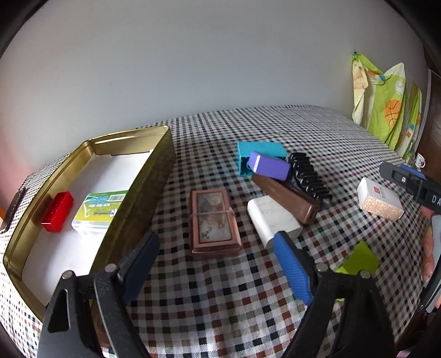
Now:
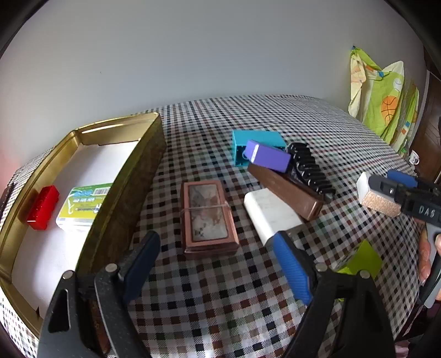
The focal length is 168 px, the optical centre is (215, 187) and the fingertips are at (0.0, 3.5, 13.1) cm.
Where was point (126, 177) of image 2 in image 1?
[139, 185]
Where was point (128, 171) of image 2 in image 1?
[142, 180]
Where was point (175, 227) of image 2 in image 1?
[184, 231]
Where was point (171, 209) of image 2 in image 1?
[180, 215]
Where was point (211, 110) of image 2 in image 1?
[218, 123]
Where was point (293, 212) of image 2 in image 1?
[292, 217]
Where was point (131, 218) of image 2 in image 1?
[144, 223]
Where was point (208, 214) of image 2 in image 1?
[213, 219]
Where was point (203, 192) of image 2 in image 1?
[210, 199]
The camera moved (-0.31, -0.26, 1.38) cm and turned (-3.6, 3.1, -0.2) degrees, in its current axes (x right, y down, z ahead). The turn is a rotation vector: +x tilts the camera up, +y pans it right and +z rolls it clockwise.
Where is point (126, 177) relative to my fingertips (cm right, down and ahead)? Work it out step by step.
In image 1: (139, 185)
Lens distortion: too large to triangulate
Estimated depth ≈ 11.9 cm
Right of the camera ≈ -7.1 cm
Down from the camera ≈ -0.8 cm
From the fingertips = (right, down, depth) − fingertips = (-7.1, -0.8, 11.9) − (0.0, 3.5, 13.1) = (-7.1, -4.3, -1.2) cm
Would closing now pinch that exact spot? no
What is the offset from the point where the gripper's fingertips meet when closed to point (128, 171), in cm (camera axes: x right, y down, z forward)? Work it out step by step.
In image 1: (142, 180)
Lens distortion: too large to triangulate
Estimated depth ≈ 12.3 cm
Right of the camera ≈ -7.1 cm
Down from the camera ≈ -1.2 cm
From the fingertips = (right, down, depth) − fingertips = (-7.1, -1.2, 12.3) − (0.0, 3.5, 13.1) = (-7.1, -4.7, -0.8) cm
Would closing now pinch that exact spot? no
